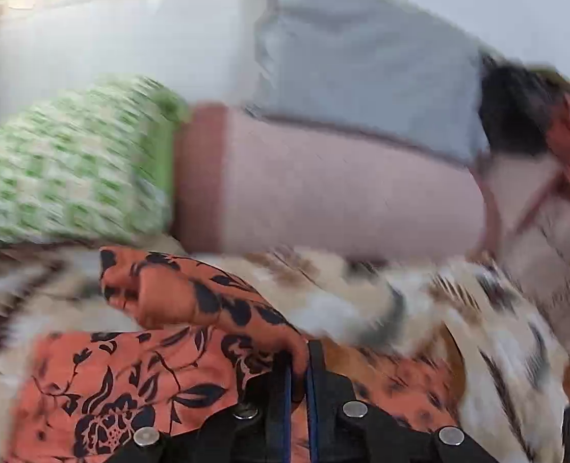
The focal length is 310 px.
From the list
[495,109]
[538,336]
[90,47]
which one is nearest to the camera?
[538,336]

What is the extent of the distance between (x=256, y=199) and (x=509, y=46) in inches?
39.37

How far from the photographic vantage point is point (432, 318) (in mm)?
473

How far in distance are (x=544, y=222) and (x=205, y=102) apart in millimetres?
961

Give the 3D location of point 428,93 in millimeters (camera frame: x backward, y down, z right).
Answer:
(-651, -343, 338)

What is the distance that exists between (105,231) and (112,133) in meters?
0.16

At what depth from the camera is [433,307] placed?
19.61 inches

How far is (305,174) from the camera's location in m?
0.57

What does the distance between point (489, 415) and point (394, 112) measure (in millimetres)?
623

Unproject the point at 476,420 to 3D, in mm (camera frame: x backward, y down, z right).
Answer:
(-304, 243, 256)

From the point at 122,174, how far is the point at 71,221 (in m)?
0.10

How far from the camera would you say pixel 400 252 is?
631 mm

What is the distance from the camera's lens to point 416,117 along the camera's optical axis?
663 millimetres

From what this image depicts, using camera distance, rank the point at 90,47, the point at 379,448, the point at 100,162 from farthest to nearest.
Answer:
the point at 90,47
the point at 100,162
the point at 379,448

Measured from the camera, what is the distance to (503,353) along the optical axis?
0.42 metres

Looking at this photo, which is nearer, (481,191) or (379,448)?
(379,448)

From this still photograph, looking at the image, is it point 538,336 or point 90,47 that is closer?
point 538,336

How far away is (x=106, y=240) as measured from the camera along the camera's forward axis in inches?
16.41

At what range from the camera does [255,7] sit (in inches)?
24.11

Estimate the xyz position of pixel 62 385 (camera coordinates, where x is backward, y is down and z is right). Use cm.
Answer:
(-15.7, 9.9, -15.5)

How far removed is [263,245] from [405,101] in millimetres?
462

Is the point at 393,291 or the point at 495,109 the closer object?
the point at 393,291

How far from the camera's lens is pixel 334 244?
23.31 inches
